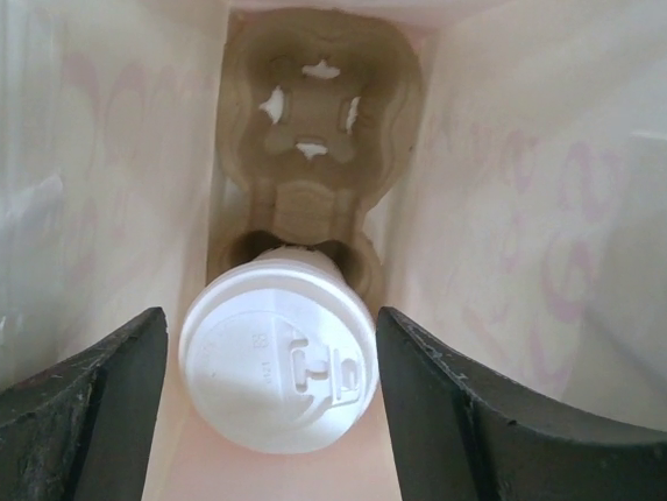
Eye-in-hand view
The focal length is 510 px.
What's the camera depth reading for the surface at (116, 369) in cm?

9.8 cm, roughly.

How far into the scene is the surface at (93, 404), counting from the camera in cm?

It's about 8.5 cm away.

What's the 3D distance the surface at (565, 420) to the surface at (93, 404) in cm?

Around 7.7 cm.

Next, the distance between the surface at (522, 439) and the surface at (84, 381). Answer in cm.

Around 7.2 cm.

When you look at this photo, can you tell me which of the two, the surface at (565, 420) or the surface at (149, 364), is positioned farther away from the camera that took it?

the surface at (149, 364)

